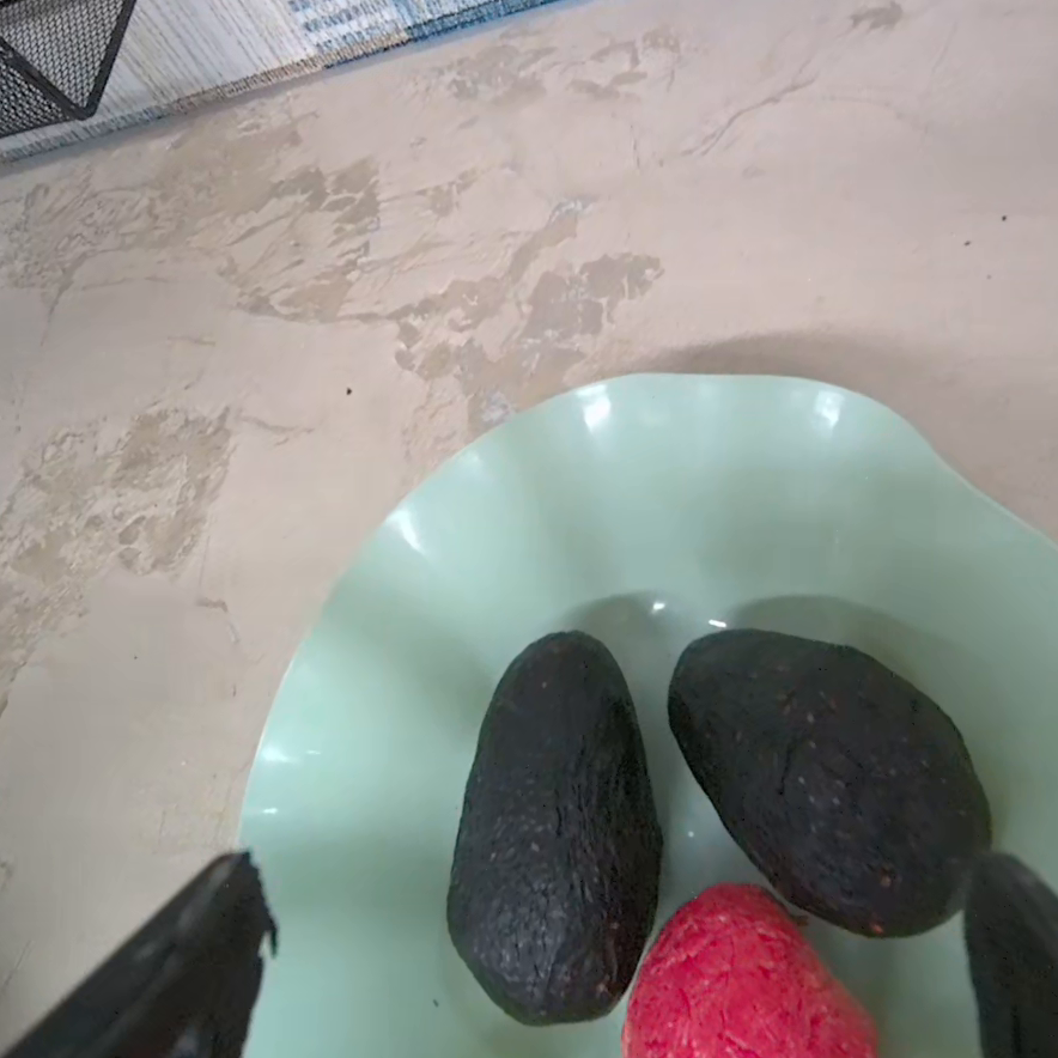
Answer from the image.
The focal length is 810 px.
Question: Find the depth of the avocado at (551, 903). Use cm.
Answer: 19.7

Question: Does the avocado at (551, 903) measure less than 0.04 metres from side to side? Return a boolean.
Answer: false

